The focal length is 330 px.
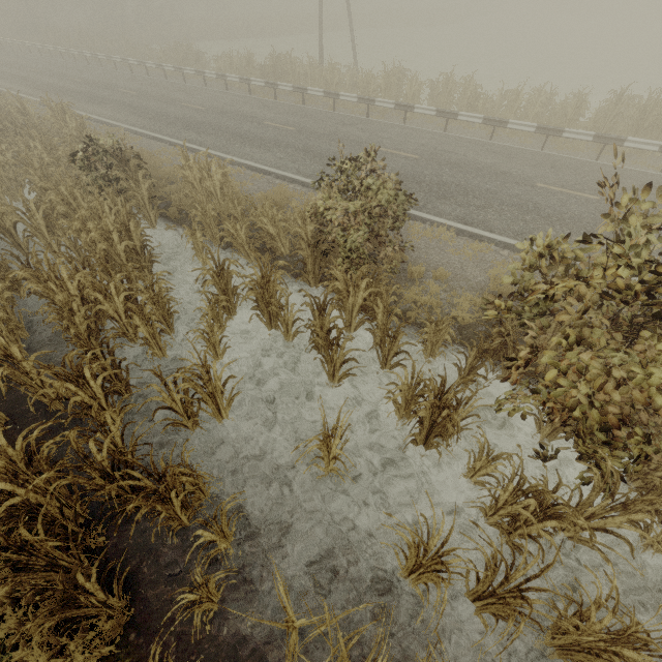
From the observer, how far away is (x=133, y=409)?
5.80 metres

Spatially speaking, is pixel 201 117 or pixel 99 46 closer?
pixel 201 117

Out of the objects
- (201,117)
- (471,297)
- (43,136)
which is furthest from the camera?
(201,117)

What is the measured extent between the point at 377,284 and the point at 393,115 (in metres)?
14.6

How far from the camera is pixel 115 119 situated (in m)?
16.0

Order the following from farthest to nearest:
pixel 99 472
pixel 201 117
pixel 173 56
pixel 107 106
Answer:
pixel 173 56
pixel 107 106
pixel 201 117
pixel 99 472

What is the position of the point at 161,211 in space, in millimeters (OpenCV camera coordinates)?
(-4910, -3468, 9609)

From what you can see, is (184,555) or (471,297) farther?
(471,297)

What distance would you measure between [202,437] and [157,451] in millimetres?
688

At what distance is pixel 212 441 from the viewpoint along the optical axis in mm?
5430

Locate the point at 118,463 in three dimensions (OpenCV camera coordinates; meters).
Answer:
(-2.51, 1.57, 3.92)

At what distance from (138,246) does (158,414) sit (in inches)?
166

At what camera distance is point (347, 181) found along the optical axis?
6.74m

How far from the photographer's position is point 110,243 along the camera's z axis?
706cm

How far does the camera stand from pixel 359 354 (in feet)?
22.2

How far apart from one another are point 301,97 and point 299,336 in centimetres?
1803

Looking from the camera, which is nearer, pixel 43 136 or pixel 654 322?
pixel 654 322

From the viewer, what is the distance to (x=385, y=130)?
1441 centimetres

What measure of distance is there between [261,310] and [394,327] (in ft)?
9.31

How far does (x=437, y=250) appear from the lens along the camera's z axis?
8.59 metres
